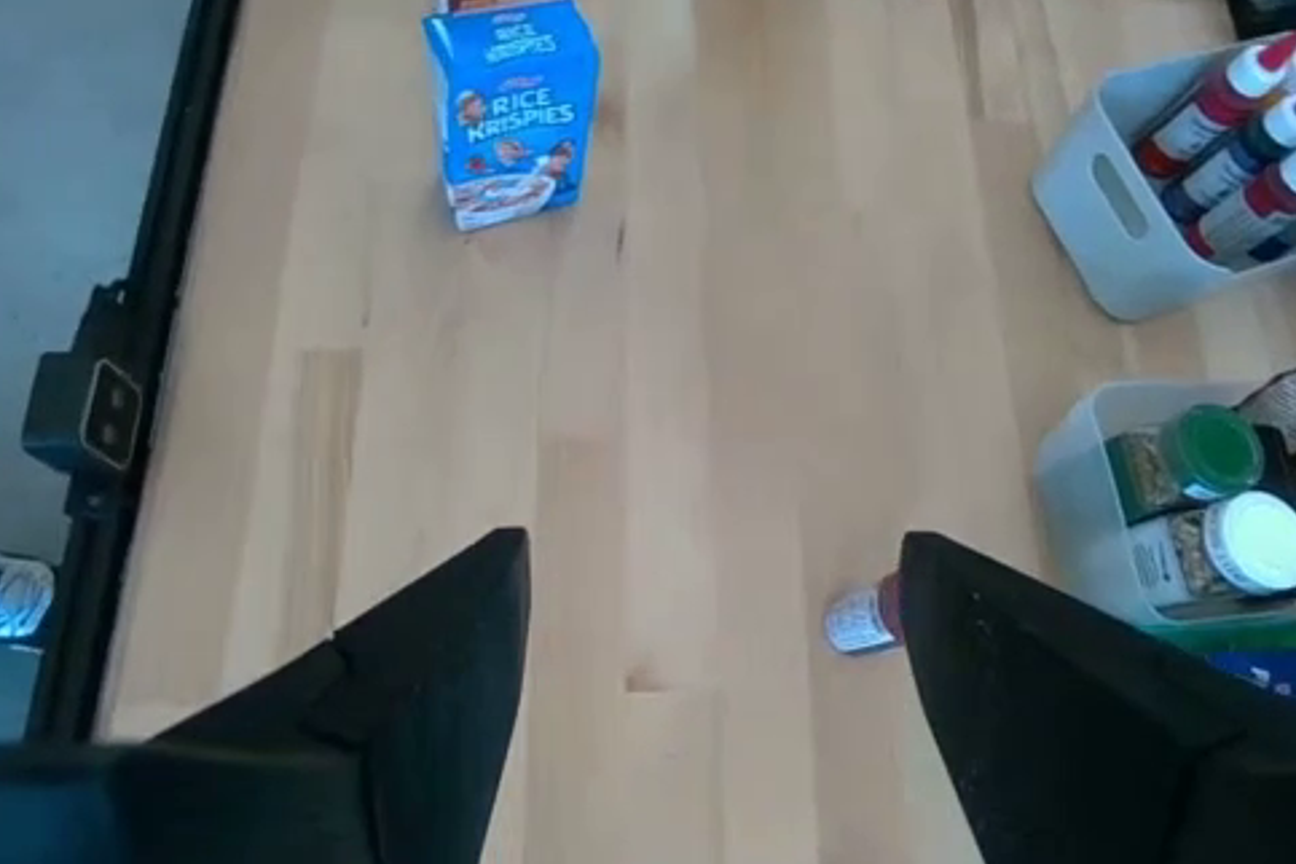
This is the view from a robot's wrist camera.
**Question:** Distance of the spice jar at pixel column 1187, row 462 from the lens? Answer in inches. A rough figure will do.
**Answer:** 16 inches.

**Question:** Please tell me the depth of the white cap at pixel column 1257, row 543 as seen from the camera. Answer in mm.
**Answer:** 389 millimetres.

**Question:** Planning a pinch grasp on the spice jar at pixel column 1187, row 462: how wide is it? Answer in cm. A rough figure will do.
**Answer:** 4 centimetres.

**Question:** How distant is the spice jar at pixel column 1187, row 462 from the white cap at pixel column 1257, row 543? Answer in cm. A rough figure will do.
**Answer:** 4 centimetres.

